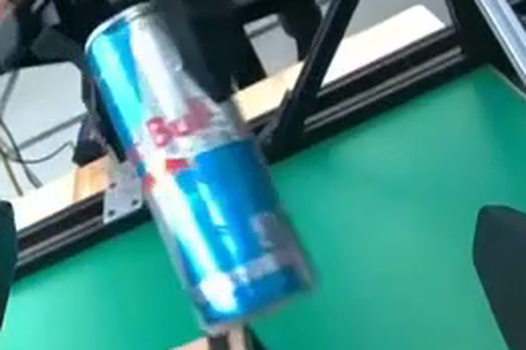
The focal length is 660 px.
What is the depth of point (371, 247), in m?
0.551
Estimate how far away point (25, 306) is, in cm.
71.0
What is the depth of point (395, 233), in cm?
55.1
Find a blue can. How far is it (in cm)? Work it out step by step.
Location: (203, 170)
Edge pixels: (123, 13), (266, 310)
Size in the image = √((266 - 123)² + (310 - 13)²) = 330 px
Physical size ≈ 13.3 cm
Depth = focal length × physical size / size in the image = 660 × 13.3 / 330 = 26.6 cm
